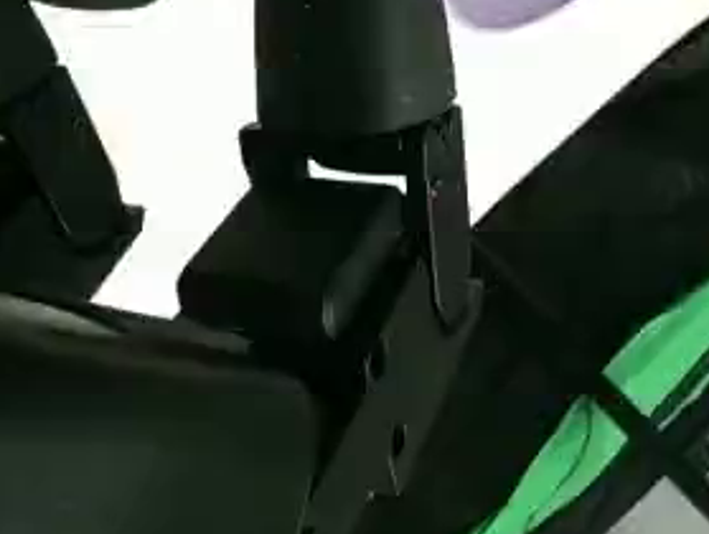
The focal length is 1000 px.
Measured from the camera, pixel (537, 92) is 54.2 cm away.
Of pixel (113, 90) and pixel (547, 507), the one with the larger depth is pixel (547, 507).
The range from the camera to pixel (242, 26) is 32.3 cm.
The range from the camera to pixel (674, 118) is 95.7 cm.
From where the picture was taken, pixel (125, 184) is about 34.2 cm away.
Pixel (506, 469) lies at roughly 85.9 cm from the camera.
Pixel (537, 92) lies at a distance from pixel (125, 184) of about 27.7 cm.
